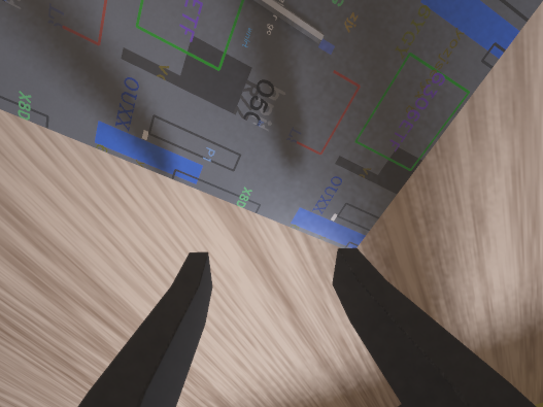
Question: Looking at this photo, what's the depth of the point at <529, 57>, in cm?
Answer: Depth: 15.4 centimetres.

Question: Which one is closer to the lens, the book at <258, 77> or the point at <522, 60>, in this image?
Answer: The book at <258, 77> is closer to the camera.

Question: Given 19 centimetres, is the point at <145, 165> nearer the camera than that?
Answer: Yes

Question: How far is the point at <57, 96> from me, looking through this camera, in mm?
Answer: Close to 115 millimetres.

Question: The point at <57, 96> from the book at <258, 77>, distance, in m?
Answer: My estimate is 0.105 metres.

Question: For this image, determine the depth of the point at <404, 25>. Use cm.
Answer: It's 12.9 centimetres away.

